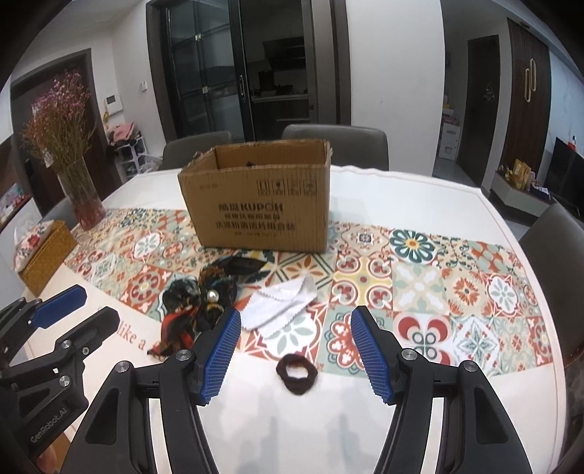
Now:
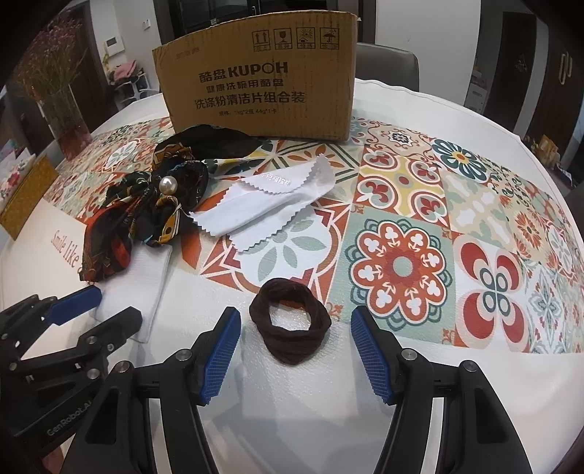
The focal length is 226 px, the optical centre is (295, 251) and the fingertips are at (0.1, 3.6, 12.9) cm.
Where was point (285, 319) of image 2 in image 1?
[295, 372]
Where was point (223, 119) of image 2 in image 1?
[238, 238]
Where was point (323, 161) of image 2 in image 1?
[309, 278]
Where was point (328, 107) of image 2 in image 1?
[311, 233]
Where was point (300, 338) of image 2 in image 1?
[303, 381]
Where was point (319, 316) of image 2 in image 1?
[311, 370]
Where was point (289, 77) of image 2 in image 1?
[284, 214]
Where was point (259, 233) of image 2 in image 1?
[275, 327]
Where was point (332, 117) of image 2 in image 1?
[314, 238]
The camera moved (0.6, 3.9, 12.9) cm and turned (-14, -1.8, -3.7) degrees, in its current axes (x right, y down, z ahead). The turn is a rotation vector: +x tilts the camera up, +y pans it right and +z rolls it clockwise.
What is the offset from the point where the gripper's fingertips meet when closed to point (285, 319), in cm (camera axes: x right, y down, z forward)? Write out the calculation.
Match in image 1: (295, 372)
Lens distortion: too large to triangulate
Depth by eye ≈ 13.0 cm
Right of the camera = (x − centre x) × depth / focal length = (285 − 295) × 13.0 / 226 = -0.6 cm
Down from the camera = (y − centre y) × depth / focal length = (319 − 251) × 13.0 / 226 = 3.9 cm
From the fingertips = (right, down, depth) − fingertips = (-0.6, 3.9, 13.0) − (0.1, 3.6, 12.9) = (-0.7, 0.3, 0.1) cm
Between the fingers? yes
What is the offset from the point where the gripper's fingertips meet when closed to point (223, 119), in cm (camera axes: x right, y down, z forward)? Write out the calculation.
Match in image 1: (238, 238)
Lens distortion: too large to triangulate
Depth by eye ≈ 22.7 cm
Right of the camera ≈ -8.6 cm
Down from the camera ≈ -15.8 cm
From the fingertips = (right, down, depth) − fingertips = (-8.6, -15.8, 22.7) − (0.1, 3.6, 12.9) = (-8.7, -19.4, 9.8) cm
Between the fingers? no
